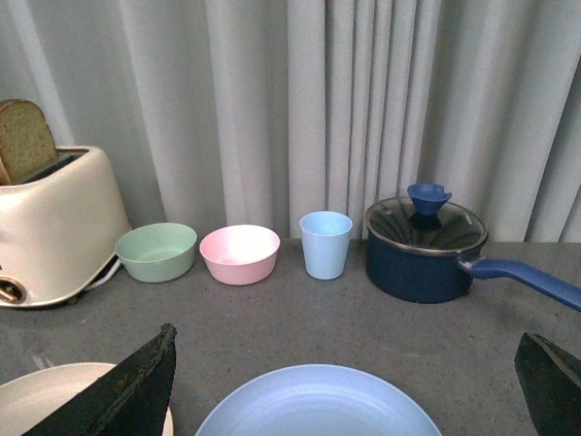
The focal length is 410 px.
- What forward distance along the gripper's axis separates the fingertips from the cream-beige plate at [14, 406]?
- About 18.7 centimeters along the axis.
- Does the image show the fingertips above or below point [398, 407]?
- In the image, the fingertips are above point [398, 407].
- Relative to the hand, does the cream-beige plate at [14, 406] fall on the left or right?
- Easy: left.
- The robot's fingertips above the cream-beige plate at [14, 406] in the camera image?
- Yes.
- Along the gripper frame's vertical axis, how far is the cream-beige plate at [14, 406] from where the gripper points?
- The gripper should go 25.5 centimeters down.
